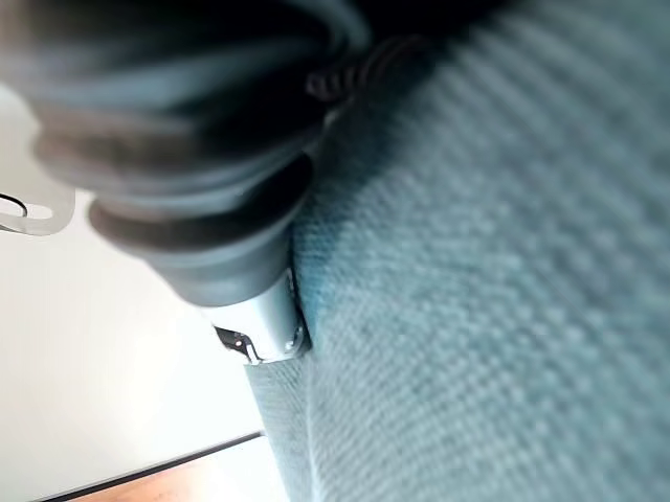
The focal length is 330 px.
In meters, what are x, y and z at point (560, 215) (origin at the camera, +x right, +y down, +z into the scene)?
(0.037, -0.008, 0.051)

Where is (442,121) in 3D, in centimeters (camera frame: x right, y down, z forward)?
(2.3, -2.7, 6.2)

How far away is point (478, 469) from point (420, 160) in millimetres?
62

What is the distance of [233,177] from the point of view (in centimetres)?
6.5

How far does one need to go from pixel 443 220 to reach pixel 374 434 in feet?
0.194

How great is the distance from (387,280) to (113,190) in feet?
0.197

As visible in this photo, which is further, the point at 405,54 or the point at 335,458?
the point at 335,458

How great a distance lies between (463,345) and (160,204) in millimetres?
66

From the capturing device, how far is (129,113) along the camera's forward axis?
48 millimetres

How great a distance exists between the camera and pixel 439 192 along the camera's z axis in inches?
2.56

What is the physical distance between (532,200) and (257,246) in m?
0.059

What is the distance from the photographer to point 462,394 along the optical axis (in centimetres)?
6.7

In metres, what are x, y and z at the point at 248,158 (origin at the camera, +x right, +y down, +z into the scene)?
(-0.014, -0.021, 0.065)

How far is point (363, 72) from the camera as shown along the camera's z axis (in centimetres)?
7.1

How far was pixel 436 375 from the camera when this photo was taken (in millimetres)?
73

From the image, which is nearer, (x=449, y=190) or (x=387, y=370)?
(x=449, y=190)

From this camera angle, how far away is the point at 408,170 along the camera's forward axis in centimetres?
7.0

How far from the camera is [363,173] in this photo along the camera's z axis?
0.262ft

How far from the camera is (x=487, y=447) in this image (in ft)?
0.207

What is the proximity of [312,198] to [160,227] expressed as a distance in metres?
0.041

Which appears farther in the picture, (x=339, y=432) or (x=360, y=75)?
(x=339, y=432)
